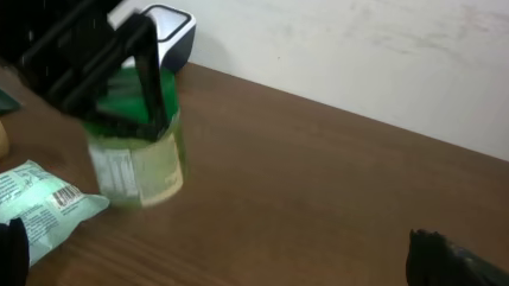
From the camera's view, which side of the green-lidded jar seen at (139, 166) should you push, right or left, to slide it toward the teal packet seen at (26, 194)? right
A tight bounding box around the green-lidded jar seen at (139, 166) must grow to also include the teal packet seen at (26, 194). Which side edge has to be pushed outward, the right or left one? left
